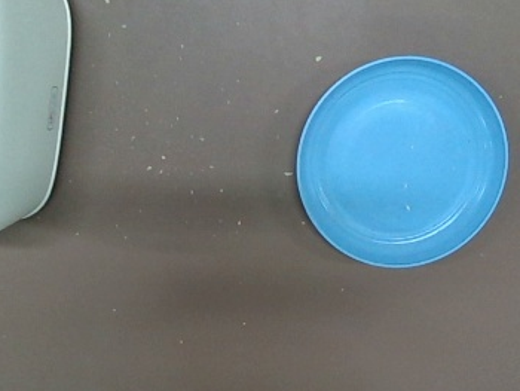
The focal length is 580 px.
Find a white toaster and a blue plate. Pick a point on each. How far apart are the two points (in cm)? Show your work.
White toaster: at (2, 79), depth ≈ 39.0 cm
Blue plate: at (401, 161), depth ≈ 55.0 cm
Gap in the image plane ≈ 30.6 cm
Depth gap = 55.0 - 39.0 = 16.0 cm
Distance = sqrt(gap in the image plane^2 + depth gap^2) = sqrt(30.6^2 + 16.0^2) = 34.5 cm
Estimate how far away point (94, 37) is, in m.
0.519
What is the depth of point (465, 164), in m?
0.550
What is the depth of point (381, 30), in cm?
52.7
